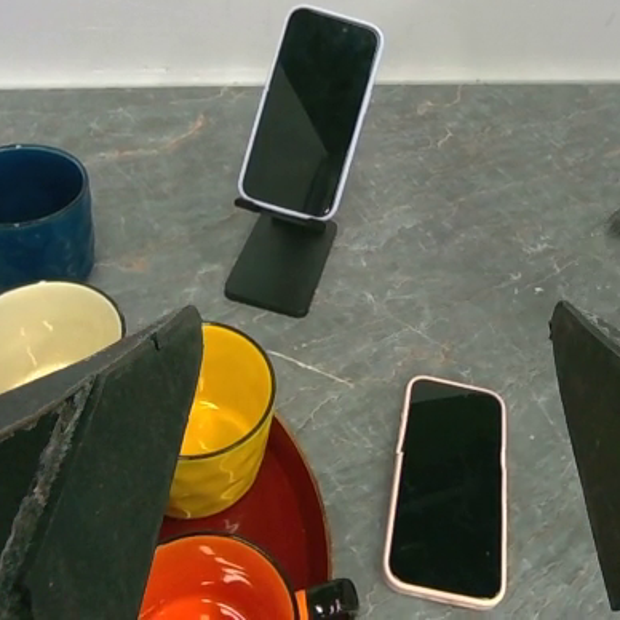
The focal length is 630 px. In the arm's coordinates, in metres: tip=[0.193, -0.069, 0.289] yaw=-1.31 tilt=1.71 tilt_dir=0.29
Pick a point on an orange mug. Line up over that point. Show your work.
Orange mug: at (211, 576)
Going straight down, the gripper lands at: (298, 594)
Error right in the image ≈ -0.042 m
Error up in the image ≈ 0.017 m
Image right, in the arm's axes = (cos(yaw), sin(yaw)) = (cos(-1.31), sin(-1.31)) = (0.258, -0.966)
Image up, in the arm's axes = (-sin(yaw), cos(yaw)) = (0.966, 0.258)
Move = error right × image right + error up × image up = -0.042 × (0.258, -0.966) + 0.017 × (0.966, 0.258) = (0.006, 0.045) m
Goal = tip + move = (0.193, -0.069) + (0.006, 0.045) = (0.199, -0.024) m
Length of the move = √(0.006² + 0.045²) = 0.045 m
Lined up before the move (within 0.02 m)? 0.045 ≥ 0.02, so no
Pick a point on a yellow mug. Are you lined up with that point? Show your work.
Yellow mug: at (234, 403)
Going straight down, the gripper lands at: (298, 594)
Error right in the image ≈ -0.049 m
Error up in the image ≈ 0.130 m
Image right, in the arm's axes = (cos(yaw), sin(yaw)) = (cos(-1.31), sin(-1.31)) = (0.258, -0.966)
Image up, in the arm's axes = (-sin(yaw), cos(yaw)) = (0.966, 0.258)
Move = error right × image right + error up × image up = -0.049 × (0.258, -0.966) + 0.130 × (0.966, 0.258) = (0.113, 0.081) m
Goal = tip + move = (0.193, -0.069) + (0.113, 0.081) = (0.306, 0.012) m
Length of the move = √(0.113² + 0.081²) = 0.139 m
Lined up (within 0.02 m)? 0.139 ≥ 0.02, so no
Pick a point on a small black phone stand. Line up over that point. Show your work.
Small black phone stand: at (280, 267)
Going straight down, the gripper lands at: (298, 594)
Error right in the image ≈ -0.034 m
Error up in the image ≈ 0.274 m
Image right, in the arm's axes = (cos(yaw), sin(yaw)) = (cos(-1.31), sin(-1.31)) = (0.258, -0.966)
Image up, in the arm's axes = (-sin(yaw), cos(yaw)) = (0.966, 0.258)
Move = error right × image right + error up × image up = -0.034 × (0.258, -0.966) + 0.274 × (0.966, 0.258) = (0.256, 0.104) m
Goal = tip + move = (0.193, -0.069) + (0.256, 0.104) = (0.449, 0.035) m
Length of the move = √(0.256² + 0.104²) = 0.276 m
Lined up before the move (within 0.02 m)? 0.276 ≥ 0.02, so no
